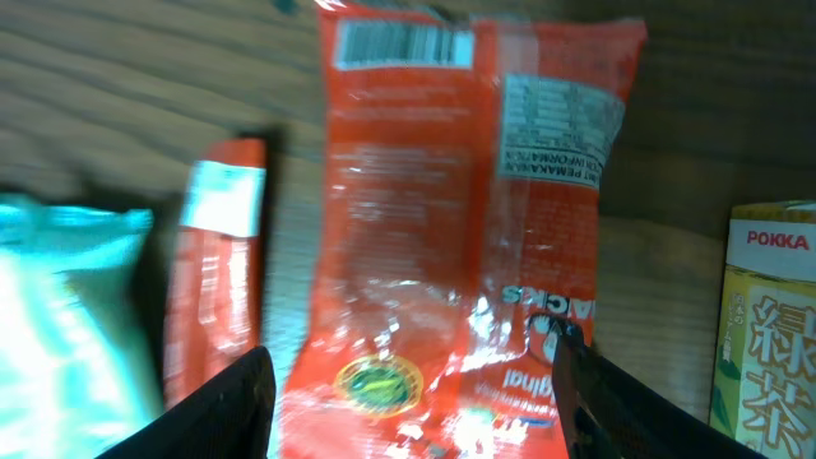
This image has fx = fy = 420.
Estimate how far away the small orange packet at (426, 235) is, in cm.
13.0
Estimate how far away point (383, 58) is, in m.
0.129
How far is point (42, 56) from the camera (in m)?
0.165
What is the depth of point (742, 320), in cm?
14.0
